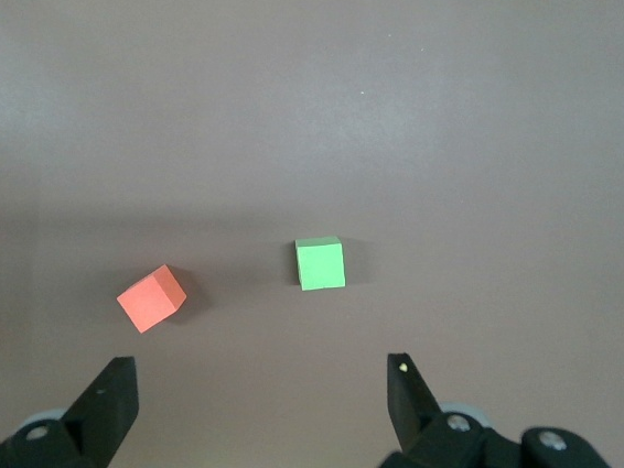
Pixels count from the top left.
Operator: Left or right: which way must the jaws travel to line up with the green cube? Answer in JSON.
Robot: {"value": "right"}
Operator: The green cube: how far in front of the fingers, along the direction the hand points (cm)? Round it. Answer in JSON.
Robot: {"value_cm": 40}
